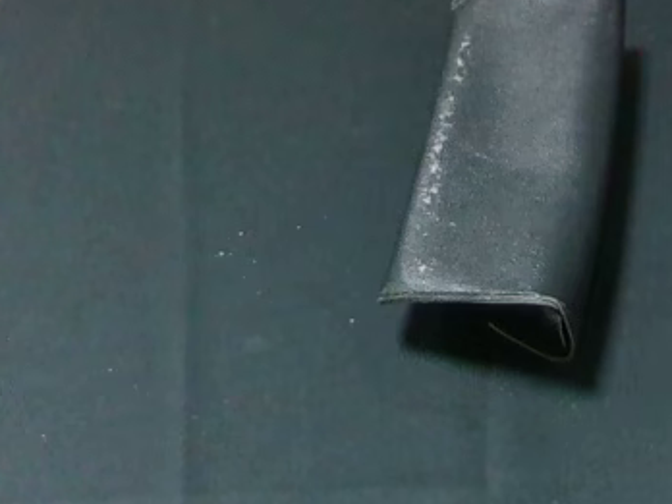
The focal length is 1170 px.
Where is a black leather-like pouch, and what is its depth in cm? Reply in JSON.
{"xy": [508, 199], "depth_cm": 42.0}
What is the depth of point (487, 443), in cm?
40.5
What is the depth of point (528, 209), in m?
0.416
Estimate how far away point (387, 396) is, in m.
0.416
